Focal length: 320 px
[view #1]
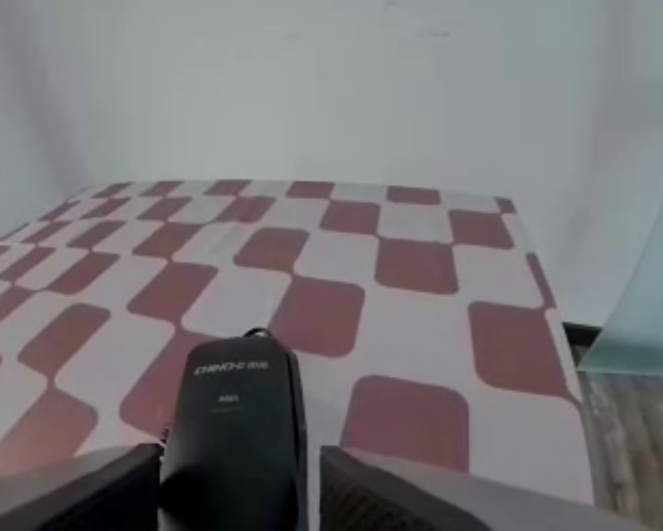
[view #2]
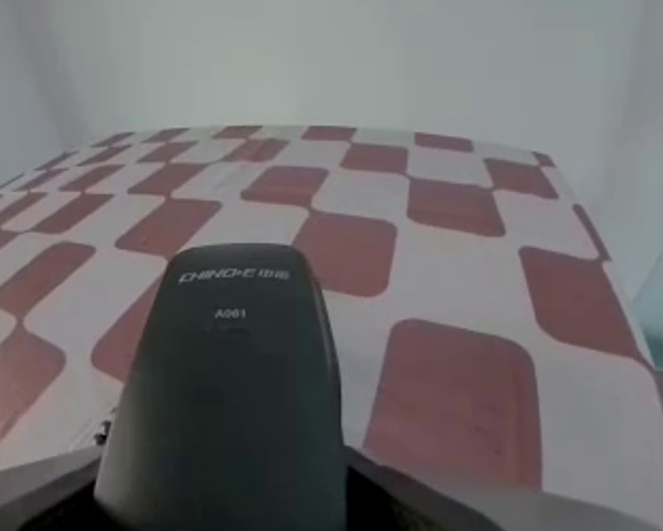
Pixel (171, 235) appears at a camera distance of 0.218 metres.
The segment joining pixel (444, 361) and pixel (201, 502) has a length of 0.116 metres.
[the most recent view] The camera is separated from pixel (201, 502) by 0.059 metres.
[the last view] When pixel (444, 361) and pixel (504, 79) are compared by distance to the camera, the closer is pixel (444, 361).
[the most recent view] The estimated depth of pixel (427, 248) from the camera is 0.210 metres.
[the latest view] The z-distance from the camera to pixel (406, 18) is 0.359 metres.
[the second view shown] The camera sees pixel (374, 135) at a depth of 0.402 metres.
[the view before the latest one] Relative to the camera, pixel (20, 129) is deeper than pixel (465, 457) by 0.798 metres.
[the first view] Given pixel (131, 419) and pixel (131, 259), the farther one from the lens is pixel (131, 259).
